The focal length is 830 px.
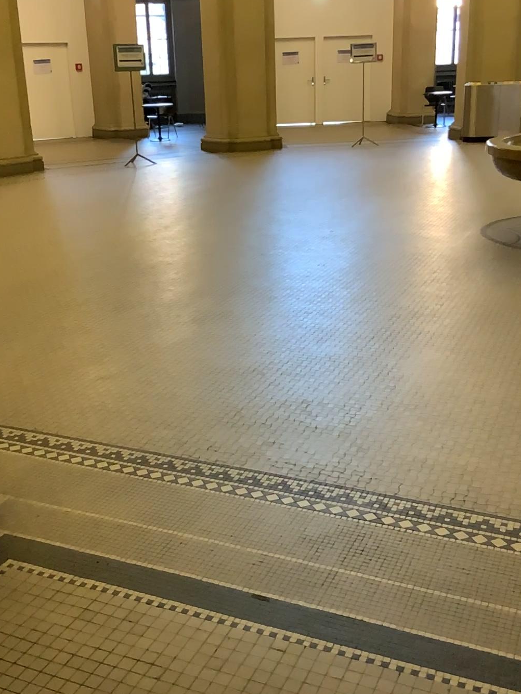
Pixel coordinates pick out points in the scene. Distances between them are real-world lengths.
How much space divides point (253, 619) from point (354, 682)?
1.22 ft

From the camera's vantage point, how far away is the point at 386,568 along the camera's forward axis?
104 inches

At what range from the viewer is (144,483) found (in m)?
3.21

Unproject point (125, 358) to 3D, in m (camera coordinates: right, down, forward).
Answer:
(-0.73, 0.06, 4.49)

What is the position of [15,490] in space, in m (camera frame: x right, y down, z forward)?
(-0.93, 0.55, 3.17)

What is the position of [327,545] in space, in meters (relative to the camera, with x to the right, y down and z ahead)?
(0.22, 0.66, 2.77)

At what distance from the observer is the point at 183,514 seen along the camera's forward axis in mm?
2992

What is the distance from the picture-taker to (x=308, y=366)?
4317 millimetres

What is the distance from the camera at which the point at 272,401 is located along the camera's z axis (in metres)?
3.92

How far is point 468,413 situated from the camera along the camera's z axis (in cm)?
372

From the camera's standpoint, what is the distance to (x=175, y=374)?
4.27 meters

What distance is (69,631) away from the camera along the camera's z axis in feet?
7.81

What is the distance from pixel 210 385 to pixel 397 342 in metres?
1.14

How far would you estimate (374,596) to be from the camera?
2501 millimetres
